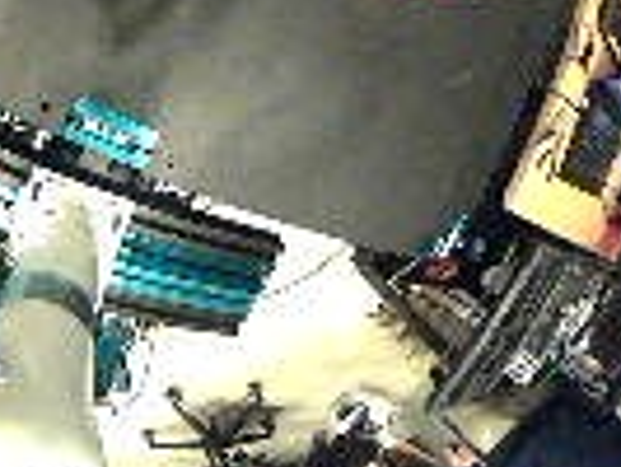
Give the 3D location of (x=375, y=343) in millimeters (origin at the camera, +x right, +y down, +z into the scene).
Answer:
(342, 609, 1996)

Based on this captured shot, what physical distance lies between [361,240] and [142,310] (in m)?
0.337

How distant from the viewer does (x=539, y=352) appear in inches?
41.57

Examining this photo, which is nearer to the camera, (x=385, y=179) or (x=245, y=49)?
(x=245, y=49)

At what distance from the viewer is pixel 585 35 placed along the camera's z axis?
570 mm

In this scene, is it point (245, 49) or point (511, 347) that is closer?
point (245, 49)

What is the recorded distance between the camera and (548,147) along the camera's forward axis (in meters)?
0.673

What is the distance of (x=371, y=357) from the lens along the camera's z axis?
6.712ft

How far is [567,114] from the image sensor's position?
2.151 feet

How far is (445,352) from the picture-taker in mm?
1027

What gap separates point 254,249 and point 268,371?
1429 mm

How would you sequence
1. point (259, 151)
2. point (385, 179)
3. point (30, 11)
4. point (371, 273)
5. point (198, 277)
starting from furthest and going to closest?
point (371, 273) → point (198, 277) → point (385, 179) → point (259, 151) → point (30, 11)

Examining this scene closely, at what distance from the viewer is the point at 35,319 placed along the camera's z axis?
269 millimetres

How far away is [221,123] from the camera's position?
35.0 cm

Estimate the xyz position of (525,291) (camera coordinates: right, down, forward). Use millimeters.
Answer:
(484, 171, 781)

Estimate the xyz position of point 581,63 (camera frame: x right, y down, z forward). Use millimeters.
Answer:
(621, -318, 604)

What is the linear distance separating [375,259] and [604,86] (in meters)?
1.103

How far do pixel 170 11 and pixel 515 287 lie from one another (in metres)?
0.771

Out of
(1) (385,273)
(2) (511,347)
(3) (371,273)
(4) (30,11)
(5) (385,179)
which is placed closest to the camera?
(4) (30,11)

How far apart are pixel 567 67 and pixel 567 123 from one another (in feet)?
0.436

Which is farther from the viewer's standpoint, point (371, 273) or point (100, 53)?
point (371, 273)

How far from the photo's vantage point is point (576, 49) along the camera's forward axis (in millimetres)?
574

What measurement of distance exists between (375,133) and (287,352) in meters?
1.549
